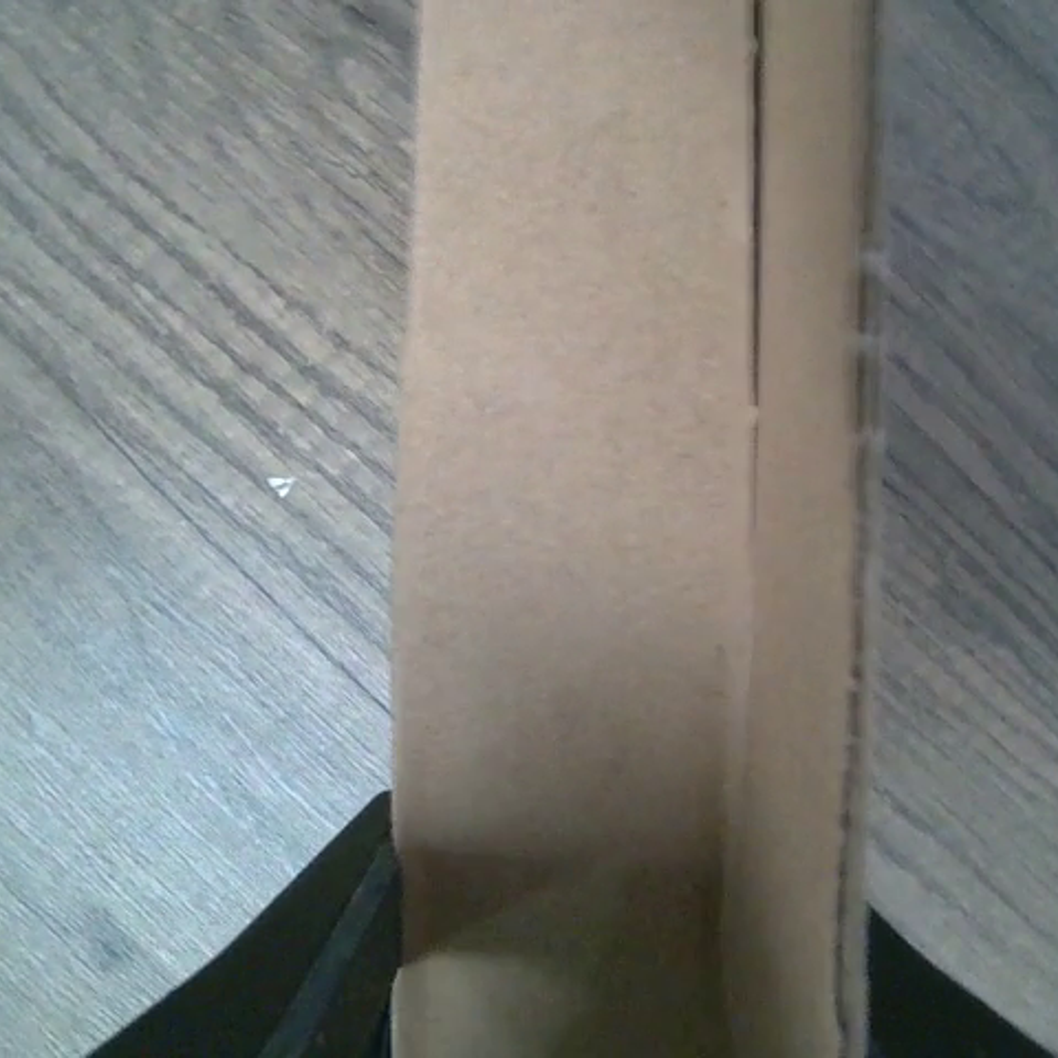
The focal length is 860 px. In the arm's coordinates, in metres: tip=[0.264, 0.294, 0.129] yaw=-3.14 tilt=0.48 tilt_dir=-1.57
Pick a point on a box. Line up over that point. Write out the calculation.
Box: at (640, 408)
Spot straight below the gripper: (565, 839)
Error right in the picture ~ 0.008 m
Error up in the picture ~ 0.046 m
Picture right, in the arm's axes = (cos(yaw), sin(yaw)) = (cos(-3.14), sin(-3.14)) = (-1.000, -0.002)
Picture up, in the arm's axes = (-sin(yaw), cos(yaw)) = (0.002, -1.000)
Move = error right * picture right + error up * picture up = 0.008 * (-1.000, -0.002) + 0.046 * (0.002, -1.000) = (-0.008, -0.046) m
New position = tip + move = (0.264, 0.294) + (-0.008, -0.046) = (0.256, 0.248) m
Length of the move = sqrt((-0.008)**2 + (-0.046)**2) = 0.047 m
Lined up to begin with (within 0.02 m)? 0.047 >= 0.02, so no
